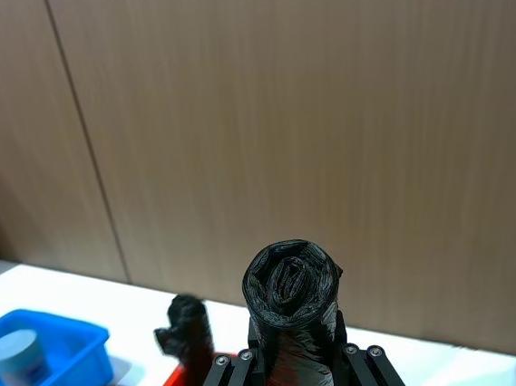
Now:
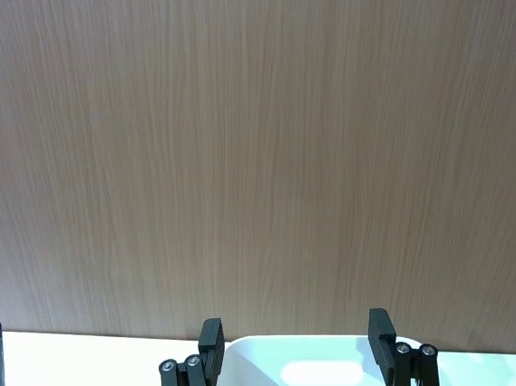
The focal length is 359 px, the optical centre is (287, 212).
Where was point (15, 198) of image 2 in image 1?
[287, 203]
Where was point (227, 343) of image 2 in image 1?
[465, 350]
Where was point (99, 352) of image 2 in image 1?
hidden
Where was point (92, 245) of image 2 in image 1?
[345, 245]
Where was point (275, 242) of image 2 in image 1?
out of view
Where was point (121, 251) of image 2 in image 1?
[372, 253]
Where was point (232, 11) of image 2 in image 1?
out of view
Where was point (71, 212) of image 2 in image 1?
[332, 216]
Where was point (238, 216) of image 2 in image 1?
[501, 225]
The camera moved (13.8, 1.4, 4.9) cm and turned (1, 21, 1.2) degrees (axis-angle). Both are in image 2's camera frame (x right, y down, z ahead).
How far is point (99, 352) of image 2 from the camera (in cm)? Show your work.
Match in image 1: hidden, so can't triangulate
Depth by eye ≈ 45.4 cm
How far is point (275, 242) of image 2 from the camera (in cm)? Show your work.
Match in image 1: out of view, so can't triangulate
Depth by eye ≈ 42.3 cm
